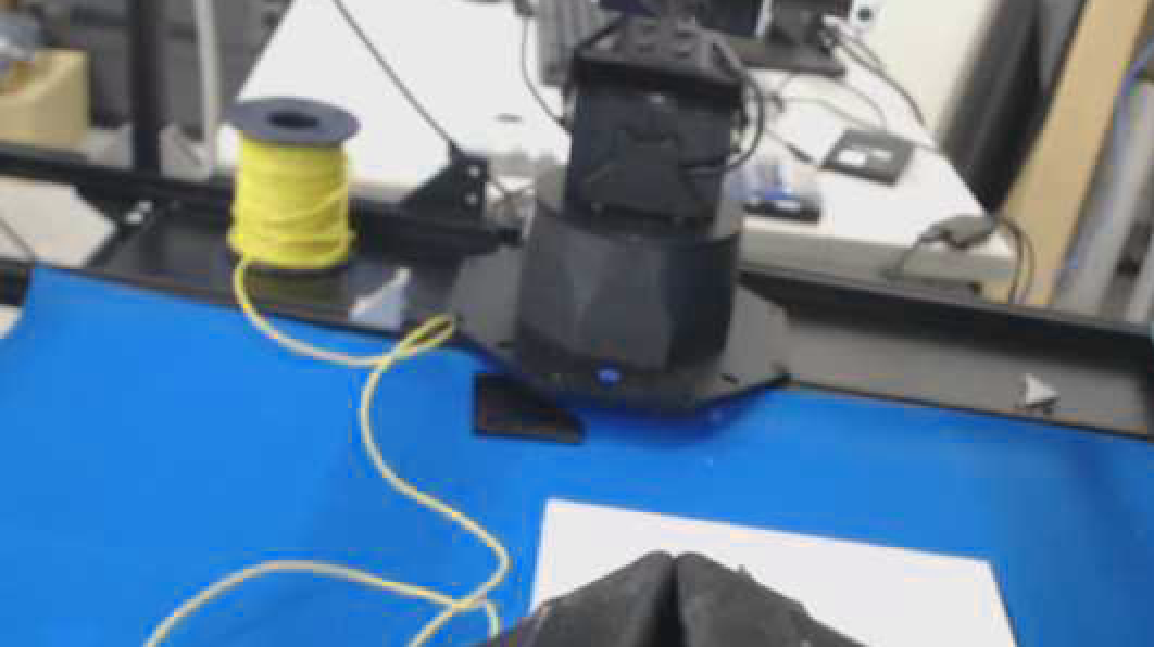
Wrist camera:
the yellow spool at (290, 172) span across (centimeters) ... 6.8
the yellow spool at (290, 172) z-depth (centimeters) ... 83.6
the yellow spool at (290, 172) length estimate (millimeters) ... 108
